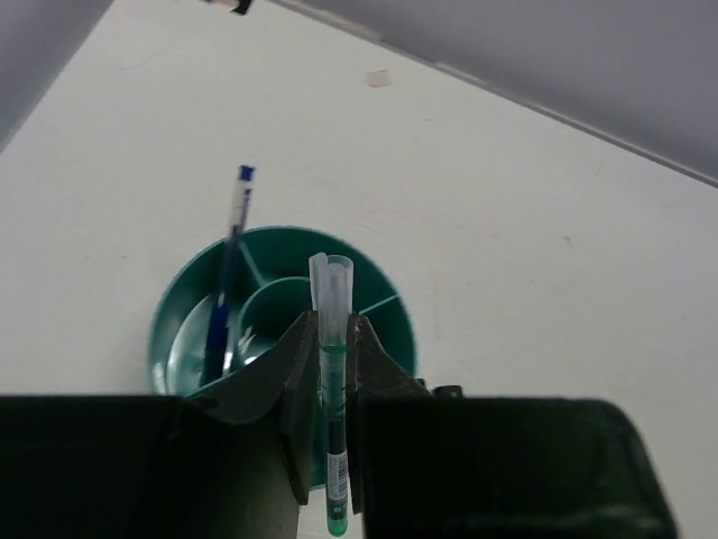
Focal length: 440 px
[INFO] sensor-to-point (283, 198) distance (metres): 0.388
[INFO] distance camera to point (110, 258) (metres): 0.328
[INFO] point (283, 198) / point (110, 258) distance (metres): 0.146
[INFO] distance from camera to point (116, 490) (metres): 0.030
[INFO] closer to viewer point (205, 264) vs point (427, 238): point (205, 264)
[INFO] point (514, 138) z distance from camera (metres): 0.502
